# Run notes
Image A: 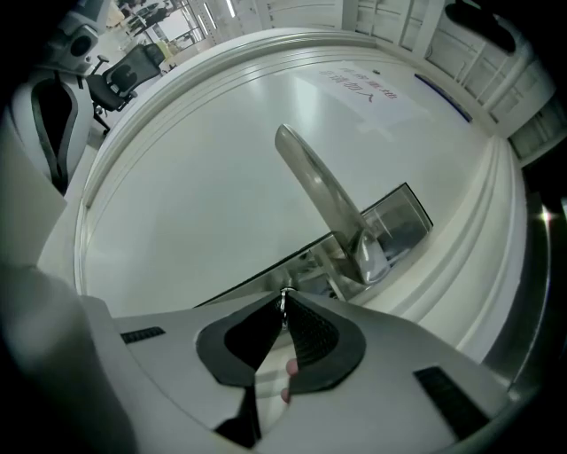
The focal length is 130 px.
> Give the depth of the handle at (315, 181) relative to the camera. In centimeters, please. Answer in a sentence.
The camera is separated from the handle at (315, 181) by 8.5 centimeters.
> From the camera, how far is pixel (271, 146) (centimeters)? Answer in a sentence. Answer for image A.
The distance between the lens and pixel (271, 146) is 17.8 centimeters.
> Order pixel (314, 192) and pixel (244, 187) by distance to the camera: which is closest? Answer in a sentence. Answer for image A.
For pixel (314, 192) versus pixel (244, 187), closer to the camera is pixel (314, 192).
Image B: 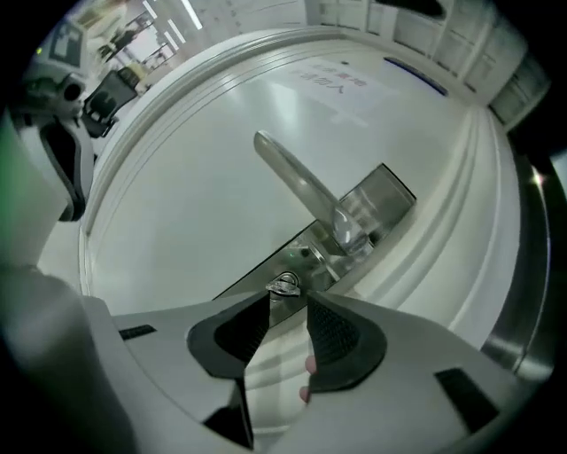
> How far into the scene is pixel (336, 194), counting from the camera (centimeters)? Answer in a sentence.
The camera depth at pixel (336, 194) is 15.9 centimeters.
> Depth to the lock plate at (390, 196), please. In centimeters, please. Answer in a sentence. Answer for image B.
The depth of the lock plate at (390, 196) is 14.2 centimeters.
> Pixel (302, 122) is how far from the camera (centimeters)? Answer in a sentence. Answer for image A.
Measured from the camera, pixel (302, 122) is 18.3 centimeters away.
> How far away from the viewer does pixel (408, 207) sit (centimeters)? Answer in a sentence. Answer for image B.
Pixel (408, 207) sits 13.6 centimeters from the camera.
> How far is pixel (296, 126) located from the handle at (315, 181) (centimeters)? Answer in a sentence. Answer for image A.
Measured point to point, pixel (296, 126) and the handle at (315, 181) are 15.9 centimeters apart.
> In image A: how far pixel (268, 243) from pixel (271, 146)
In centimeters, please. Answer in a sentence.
From pixel (268, 243) to pixel (271, 146) it is 13.7 centimeters.
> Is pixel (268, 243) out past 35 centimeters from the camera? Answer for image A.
No
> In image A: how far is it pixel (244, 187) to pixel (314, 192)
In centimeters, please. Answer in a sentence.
distance from pixel (244, 187) to pixel (314, 192) is roughly 11.0 centimeters
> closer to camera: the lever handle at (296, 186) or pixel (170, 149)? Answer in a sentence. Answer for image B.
When the lever handle at (296, 186) and pixel (170, 149) are compared by distance to the camera, the closer is the lever handle at (296, 186).
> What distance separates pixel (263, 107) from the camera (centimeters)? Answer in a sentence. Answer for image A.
Pixel (263, 107) sits 20.4 centimeters from the camera.
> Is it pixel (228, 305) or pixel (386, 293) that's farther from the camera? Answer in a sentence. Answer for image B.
Comparing pixel (386, 293) and pixel (228, 305), the more distant object is pixel (386, 293).
